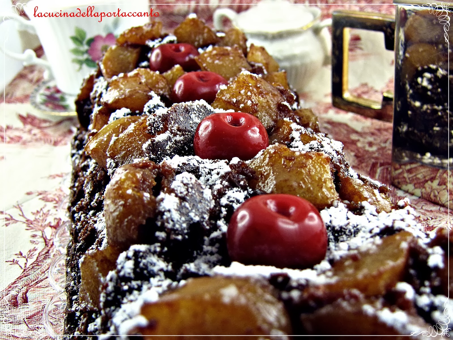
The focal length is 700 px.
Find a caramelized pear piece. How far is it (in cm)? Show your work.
Pixel: (369, 268)
Edges: (308, 294), (413, 240)
Span in the image = sqrt((413 - 308)^2 + (294 - 240)^2) = 118 px
Actual span: about 2.5 cm
Depth = focal length * actual span / span in the image = 700 * 2.5 / 118 = 14.8 cm
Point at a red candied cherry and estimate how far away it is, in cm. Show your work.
Pixel: (277, 232)
Edges: (228, 229), (326, 235)
Span in the image = sqrt((326 - 228)^2 + (235 - 229)^2) = 98 px
Actual span: about 2.2 cm
Depth = focal length * actual span / span in the image = 700 * 2.2 / 98 = 15.7 cm
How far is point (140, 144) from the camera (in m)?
0.207
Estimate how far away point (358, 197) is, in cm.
18.8
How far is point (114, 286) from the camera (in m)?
0.166
